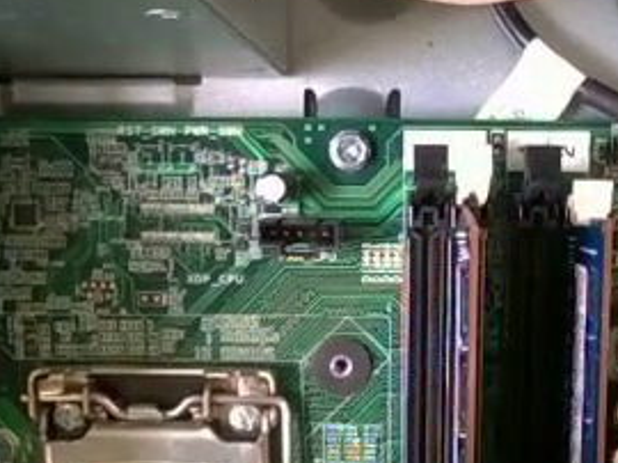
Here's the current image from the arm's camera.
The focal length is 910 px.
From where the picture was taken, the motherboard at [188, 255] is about 18.6 cm away.
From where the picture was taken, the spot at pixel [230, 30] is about 13.0 cm away.
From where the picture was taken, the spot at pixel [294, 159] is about 18.3 cm away.
